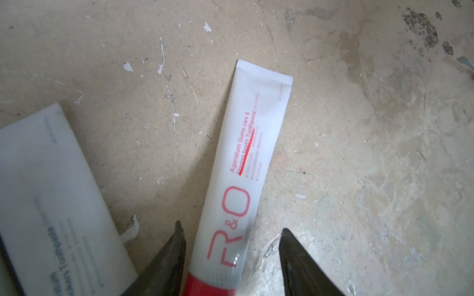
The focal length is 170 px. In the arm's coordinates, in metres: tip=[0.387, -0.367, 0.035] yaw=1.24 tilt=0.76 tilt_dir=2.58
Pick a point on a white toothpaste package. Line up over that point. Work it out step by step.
White toothpaste package: pixel (51, 205)
Going straight down, the gripper lands at: (234, 237)
Gap right in the picture: about -0.095 m
Gap up in the picture: about 0.019 m
Picture right, in the arm's axes = (cos(yaw), sin(yaw)) = (cos(1.24), sin(1.24)) = (0.325, 0.946)
Picture up, in the arm's axes = (-sin(yaw), cos(yaw)) = (-0.946, 0.325)
Move = gap right * picture right + gap up * picture up = -0.095 * (0.325, 0.946) + 0.019 * (-0.946, 0.325) = (-0.049, -0.084) m
Goal = tip + move = (0.387, -0.367) + (-0.049, -0.084) = (0.338, -0.451) m
Distance to move = sqrt((-0.049)^2 + (-0.084)^2) = 0.097 m
Lined up before the move (within 0.02 m)? 0.097 >= 0.02, so no
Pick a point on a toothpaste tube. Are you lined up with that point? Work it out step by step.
Toothpaste tube: pixel (246, 159)
Going straight down, the gripper lands at: (234, 237)
Gap right in the picture: about 0.008 m
Gap up in the picture: about 0.045 m
Picture right, in the arm's axes = (cos(yaw), sin(yaw)) = (cos(1.24), sin(1.24)) = (0.325, 0.946)
Picture up, in the arm's axes = (-sin(yaw), cos(yaw)) = (-0.946, 0.325)
Move = gap right * picture right + gap up * picture up = 0.008 * (0.325, 0.946) + 0.045 * (-0.946, 0.325) = (-0.040, 0.022) m
Goal = tip + move = (0.387, -0.367) + (-0.040, 0.022) = (0.347, -0.345) m
Distance to move = sqrt((-0.040)^2 + 0.022^2) = 0.046 m
Lined up (within 0.02 m)? 0.046 >= 0.02, so no
